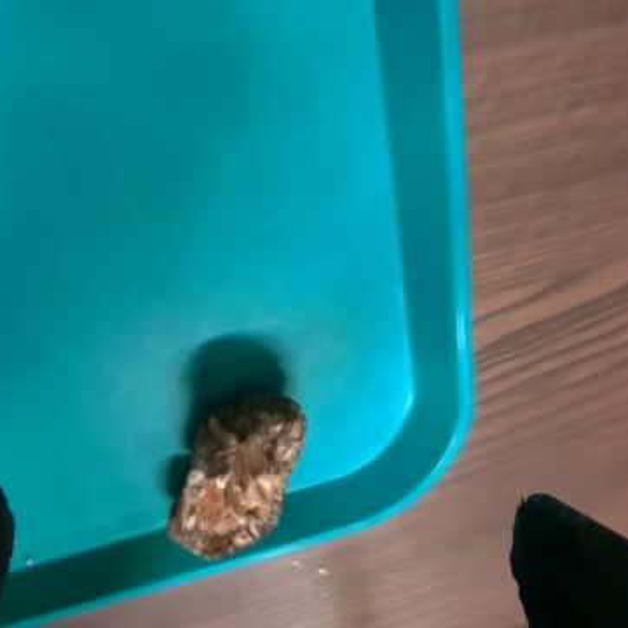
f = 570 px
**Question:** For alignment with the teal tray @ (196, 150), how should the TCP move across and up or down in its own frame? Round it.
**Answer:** 0.02 m left; 0.05 m up.

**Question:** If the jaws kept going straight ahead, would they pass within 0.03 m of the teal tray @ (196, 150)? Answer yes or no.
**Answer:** No

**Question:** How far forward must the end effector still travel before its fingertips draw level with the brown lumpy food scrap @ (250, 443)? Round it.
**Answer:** About 0.06 m.

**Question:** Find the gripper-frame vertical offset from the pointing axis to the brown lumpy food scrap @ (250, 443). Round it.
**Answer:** 0.03 m down.

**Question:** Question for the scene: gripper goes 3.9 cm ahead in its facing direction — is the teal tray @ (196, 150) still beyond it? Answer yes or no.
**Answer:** Yes

